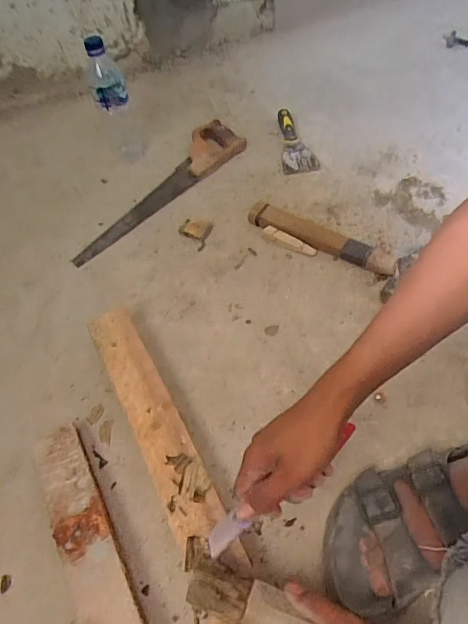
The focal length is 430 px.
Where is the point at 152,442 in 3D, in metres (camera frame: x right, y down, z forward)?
(-0.096, 0.152, 0.503)

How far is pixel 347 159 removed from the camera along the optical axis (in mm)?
851

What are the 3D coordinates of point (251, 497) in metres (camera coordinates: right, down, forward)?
(0.015, 0.161, 0.374)

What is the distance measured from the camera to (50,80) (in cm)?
102.0

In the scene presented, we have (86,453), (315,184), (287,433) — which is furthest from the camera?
(315,184)

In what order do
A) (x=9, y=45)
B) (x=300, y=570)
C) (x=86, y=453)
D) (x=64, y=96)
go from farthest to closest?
1. (x=64, y=96)
2. (x=9, y=45)
3. (x=86, y=453)
4. (x=300, y=570)

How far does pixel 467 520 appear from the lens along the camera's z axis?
0.40 metres

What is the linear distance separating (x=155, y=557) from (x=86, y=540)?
2.98 inches

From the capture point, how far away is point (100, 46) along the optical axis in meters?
0.71

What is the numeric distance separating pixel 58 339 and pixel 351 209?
0.54m

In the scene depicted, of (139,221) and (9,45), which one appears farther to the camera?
(9,45)

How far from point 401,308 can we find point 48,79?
1029mm

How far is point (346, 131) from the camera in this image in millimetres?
906

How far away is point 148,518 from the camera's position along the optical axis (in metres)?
0.49

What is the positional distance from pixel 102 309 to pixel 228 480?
0.33 meters

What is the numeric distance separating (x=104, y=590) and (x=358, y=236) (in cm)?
60.7

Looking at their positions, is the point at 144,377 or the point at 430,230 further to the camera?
the point at 430,230

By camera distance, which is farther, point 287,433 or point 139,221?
point 139,221

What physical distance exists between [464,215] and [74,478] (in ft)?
1.56

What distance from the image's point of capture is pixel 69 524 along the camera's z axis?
0.46 meters

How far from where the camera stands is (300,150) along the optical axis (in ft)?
2.84

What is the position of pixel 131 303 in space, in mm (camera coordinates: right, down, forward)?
(-158, -13, 666)

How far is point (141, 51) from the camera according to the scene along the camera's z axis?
1064 mm
